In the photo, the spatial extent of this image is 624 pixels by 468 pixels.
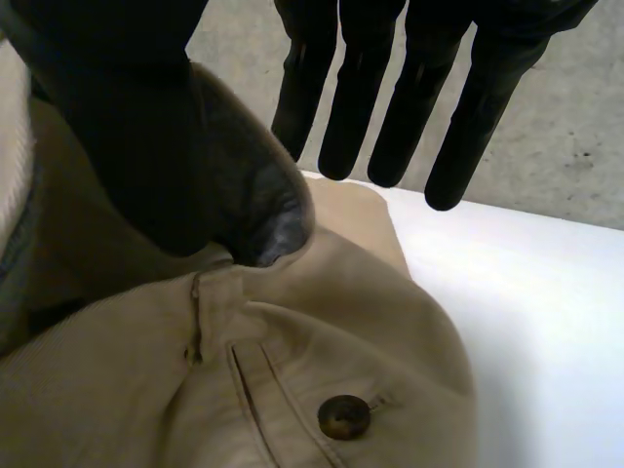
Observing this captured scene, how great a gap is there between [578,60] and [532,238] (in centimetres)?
20.0

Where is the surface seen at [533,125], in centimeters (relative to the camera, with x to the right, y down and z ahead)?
(26.6, -12.4, 44.9)

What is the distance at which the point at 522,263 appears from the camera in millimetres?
360

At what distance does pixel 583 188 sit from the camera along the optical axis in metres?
0.44

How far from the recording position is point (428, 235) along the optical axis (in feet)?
1.36

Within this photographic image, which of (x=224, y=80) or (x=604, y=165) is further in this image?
(x=224, y=80)

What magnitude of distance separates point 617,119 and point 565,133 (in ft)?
0.15

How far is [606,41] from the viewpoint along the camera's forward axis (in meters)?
0.40

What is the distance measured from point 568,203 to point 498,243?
0.442 ft

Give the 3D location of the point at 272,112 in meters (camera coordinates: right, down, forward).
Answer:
(-0.060, -0.198, 0.644)

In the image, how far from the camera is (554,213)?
1.507ft

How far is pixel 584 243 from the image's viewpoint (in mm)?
395

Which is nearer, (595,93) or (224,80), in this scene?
(595,93)

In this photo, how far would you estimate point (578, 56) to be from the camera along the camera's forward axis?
1.345 feet

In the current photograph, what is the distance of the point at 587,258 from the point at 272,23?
0.53 m

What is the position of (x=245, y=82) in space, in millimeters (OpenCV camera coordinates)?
(-109, -255, 659)

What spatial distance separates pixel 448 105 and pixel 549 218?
185 millimetres

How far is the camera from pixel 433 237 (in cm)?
41.1

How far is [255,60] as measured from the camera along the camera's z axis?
63.6 cm

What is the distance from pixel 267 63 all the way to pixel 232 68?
79 mm
